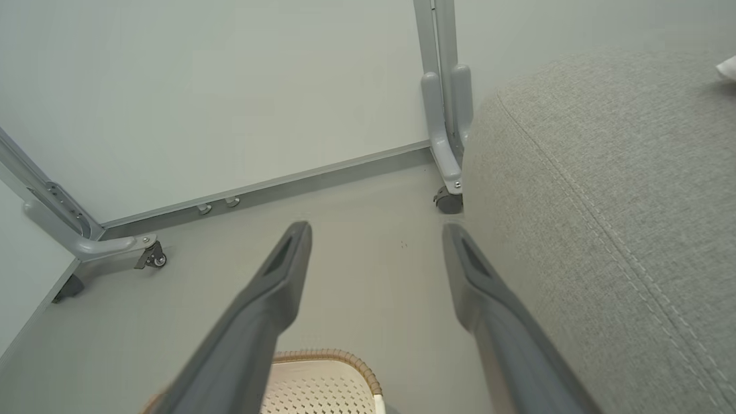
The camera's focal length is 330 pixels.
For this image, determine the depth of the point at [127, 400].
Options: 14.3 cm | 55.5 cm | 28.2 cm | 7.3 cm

55.5 cm

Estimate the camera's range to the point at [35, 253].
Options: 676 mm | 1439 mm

676 mm

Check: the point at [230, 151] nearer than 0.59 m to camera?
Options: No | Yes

No

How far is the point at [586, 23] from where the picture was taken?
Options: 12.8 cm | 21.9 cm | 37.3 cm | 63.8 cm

63.8 cm

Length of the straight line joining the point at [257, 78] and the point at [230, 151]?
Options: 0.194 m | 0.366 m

0.194 m

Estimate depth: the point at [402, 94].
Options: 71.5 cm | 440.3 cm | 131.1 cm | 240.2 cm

71.5 cm

